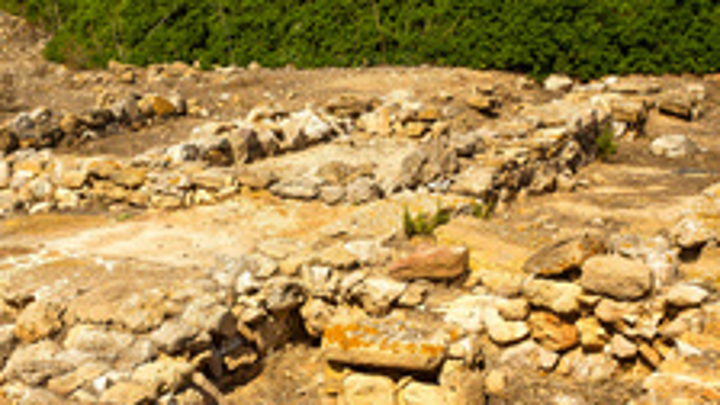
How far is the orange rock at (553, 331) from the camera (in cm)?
564.5
